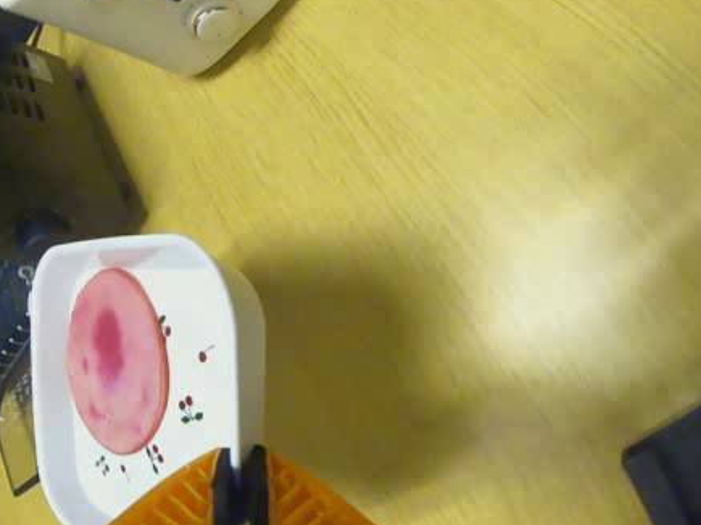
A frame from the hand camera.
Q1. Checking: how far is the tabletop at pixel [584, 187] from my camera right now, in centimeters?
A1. 21.6

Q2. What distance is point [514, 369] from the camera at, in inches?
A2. 8.6

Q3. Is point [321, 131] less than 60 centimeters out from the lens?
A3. Yes

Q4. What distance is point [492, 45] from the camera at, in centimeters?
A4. 24.9

